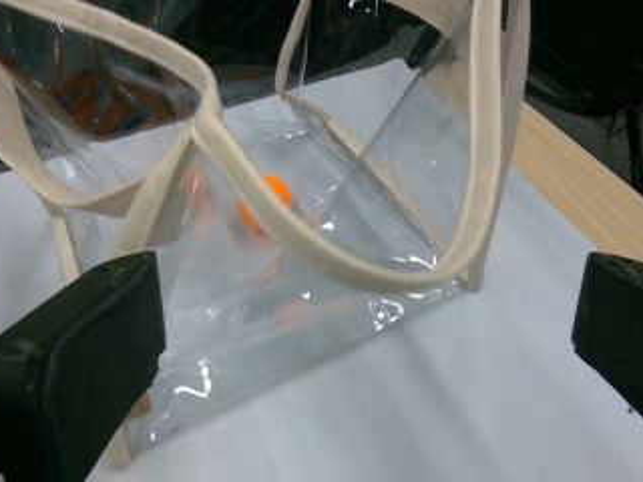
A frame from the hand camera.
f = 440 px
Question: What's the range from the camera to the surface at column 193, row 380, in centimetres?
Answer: Roughly 26.7 centimetres.

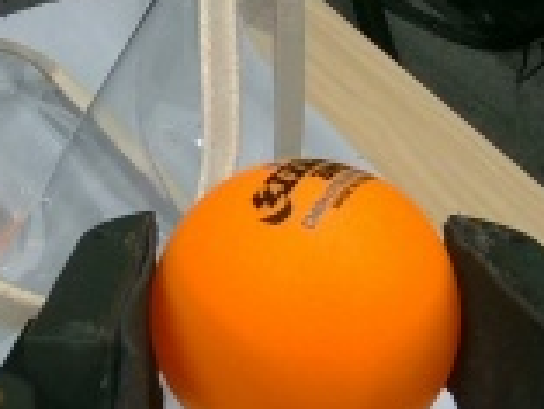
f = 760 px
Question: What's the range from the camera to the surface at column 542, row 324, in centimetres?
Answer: Roughly 7.3 centimetres.

